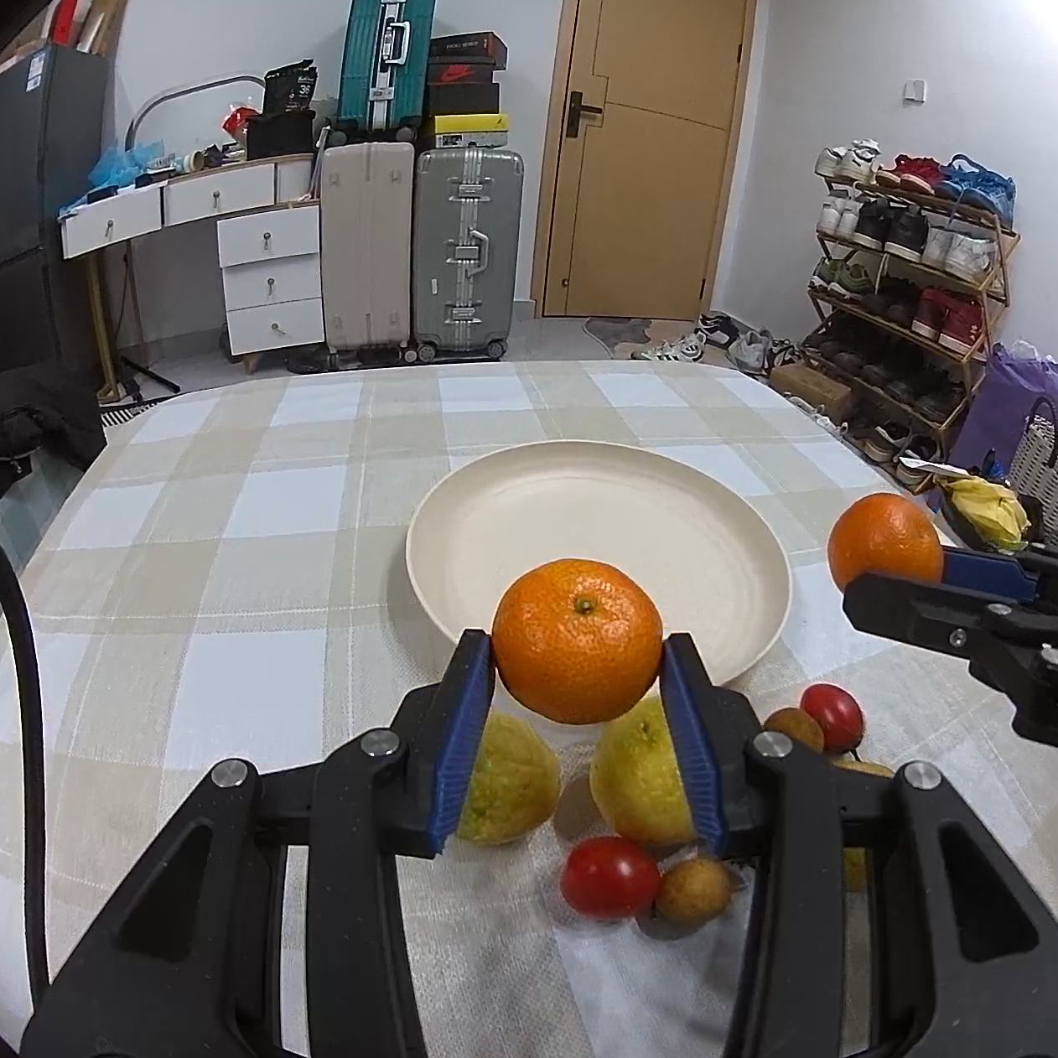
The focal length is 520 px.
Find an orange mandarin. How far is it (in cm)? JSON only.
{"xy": [579, 631], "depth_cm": 11.4}
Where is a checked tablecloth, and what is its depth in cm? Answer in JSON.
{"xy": [255, 530], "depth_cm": 31.0}
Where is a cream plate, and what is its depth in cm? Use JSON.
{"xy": [590, 505], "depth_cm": 36.8}
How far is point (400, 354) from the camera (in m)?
2.01
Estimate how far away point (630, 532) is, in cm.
34.8
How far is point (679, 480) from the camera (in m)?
0.38
